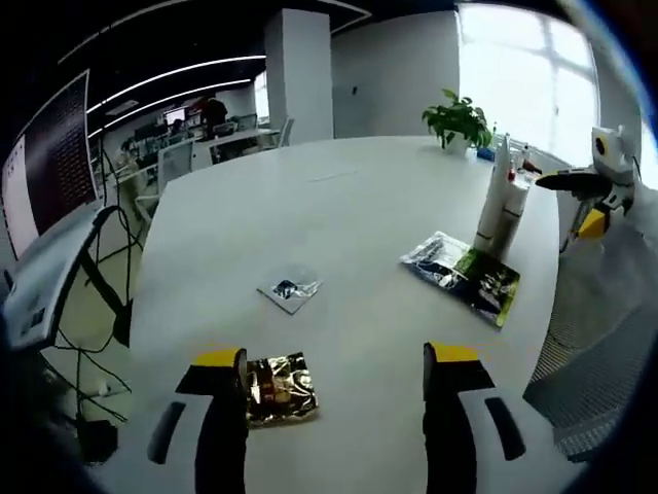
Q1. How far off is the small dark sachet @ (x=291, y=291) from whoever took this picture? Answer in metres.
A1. 0.246 metres

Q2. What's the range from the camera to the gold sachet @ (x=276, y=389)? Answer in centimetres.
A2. 15.2 centimetres

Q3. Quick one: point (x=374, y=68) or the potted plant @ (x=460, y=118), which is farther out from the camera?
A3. Point (x=374, y=68)

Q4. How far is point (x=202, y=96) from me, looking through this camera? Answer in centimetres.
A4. 347.5 centimetres

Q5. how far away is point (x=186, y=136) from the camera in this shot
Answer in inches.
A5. 104.9 inches

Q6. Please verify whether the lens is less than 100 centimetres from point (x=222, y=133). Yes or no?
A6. No

